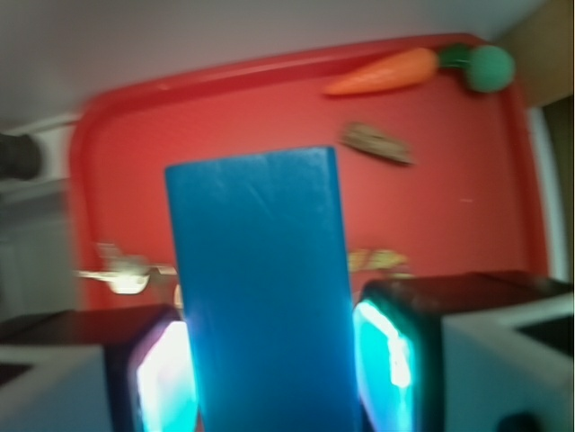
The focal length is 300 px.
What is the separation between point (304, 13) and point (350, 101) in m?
0.08

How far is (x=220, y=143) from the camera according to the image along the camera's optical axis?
0.25 m

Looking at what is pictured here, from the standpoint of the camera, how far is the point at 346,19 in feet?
0.70

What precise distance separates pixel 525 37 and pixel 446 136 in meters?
0.11

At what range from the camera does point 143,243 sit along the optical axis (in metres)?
0.25

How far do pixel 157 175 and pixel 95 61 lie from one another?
96mm

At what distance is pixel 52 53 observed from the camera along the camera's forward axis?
0.19m

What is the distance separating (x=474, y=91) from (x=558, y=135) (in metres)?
0.10

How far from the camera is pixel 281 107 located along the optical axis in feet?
0.83

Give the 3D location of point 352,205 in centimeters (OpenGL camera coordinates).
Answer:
(6.8, 1.3, -25.4)

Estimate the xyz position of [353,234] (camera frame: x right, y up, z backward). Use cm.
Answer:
(6.9, -1.2, -25.3)

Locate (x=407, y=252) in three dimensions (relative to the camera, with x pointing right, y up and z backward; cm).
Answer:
(11.7, -2.8, -25.4)

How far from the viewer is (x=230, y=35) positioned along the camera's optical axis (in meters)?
0.21

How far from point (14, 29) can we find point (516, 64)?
39.0 cm

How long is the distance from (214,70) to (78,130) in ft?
0.41

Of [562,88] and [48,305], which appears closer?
[562,88]

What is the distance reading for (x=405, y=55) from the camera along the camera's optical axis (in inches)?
9.23

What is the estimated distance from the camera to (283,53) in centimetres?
24.2

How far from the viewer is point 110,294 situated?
0.804 feet
